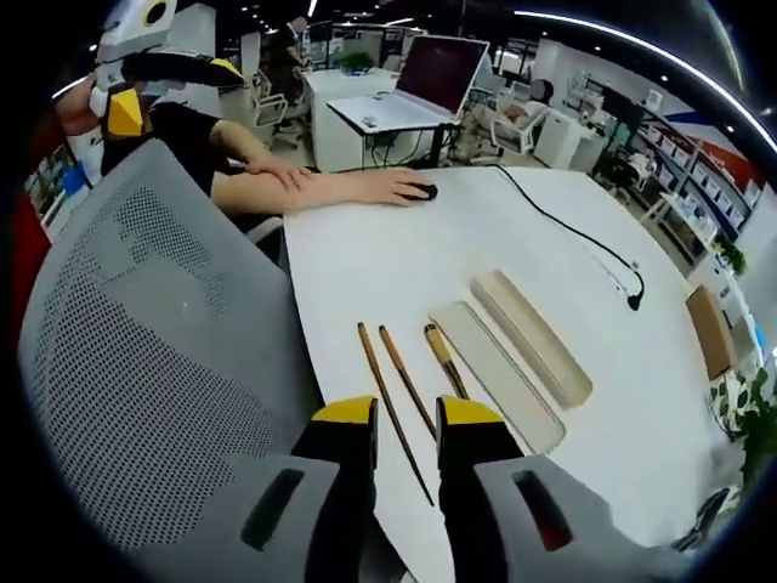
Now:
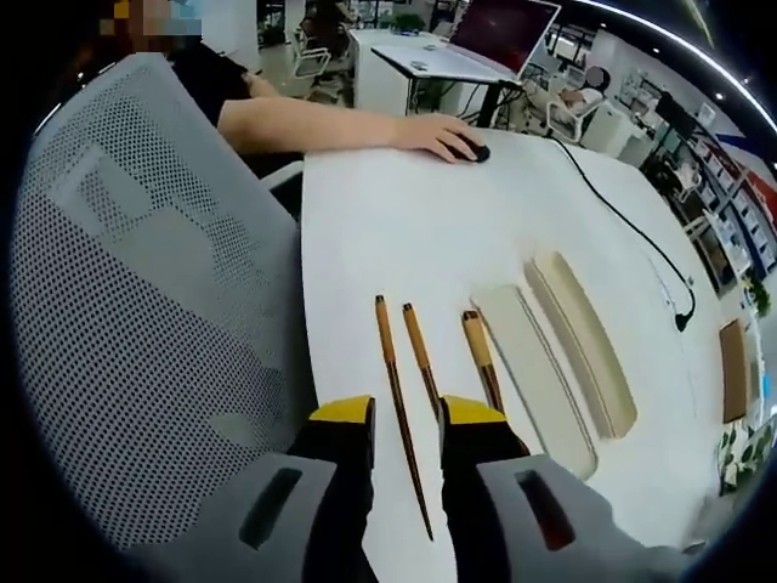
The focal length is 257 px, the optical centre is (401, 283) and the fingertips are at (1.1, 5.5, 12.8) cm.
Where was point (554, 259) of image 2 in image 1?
[495, 275]
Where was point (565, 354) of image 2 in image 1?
[513, 345]
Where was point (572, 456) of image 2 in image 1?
[538, 430]
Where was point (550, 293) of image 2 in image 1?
[493, 302]
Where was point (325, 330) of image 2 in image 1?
[323, 353]
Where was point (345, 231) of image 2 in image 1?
[326, 277]
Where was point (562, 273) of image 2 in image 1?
[503, 285]
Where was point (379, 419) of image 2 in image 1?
[380, 418]
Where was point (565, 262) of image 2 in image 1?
[504, 276]
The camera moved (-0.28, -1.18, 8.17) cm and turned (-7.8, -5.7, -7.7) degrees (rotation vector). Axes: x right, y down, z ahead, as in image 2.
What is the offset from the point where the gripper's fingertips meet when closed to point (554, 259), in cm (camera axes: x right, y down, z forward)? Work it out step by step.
In image 1: (495, 275)
Lens distortion: too large to triangulate
Depth by eye ≈ 26.8 cm
Right of the camera ≈ 18.2 cm
Down from the camera ≈ -2.9 cm
From the fingertips = (right, down, depth) - fingertips = (18.2, -2.9, 26.8) - (1.1, 5.5, 12.8) = (17.1, -8.4, 14.0) cm
Would the fingertips close on that exact spot? no
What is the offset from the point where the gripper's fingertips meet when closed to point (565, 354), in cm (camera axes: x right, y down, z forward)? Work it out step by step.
In image 1: (513, 345)
Lens distortion: too large to triangulate
Depth by eye ≈ 22.6 cm
Right of the camera ≈ 17.3 cm
Down from the camera ≈ 7.5 cm
From the fingertips = (right, down, depth) - fingertips = (17.3, 7.5, 22.6) - (1.1, 5.5, 12.8) = (16.2, 2.0, 9.8) cm
Would the fingertips close on that exact spot? no
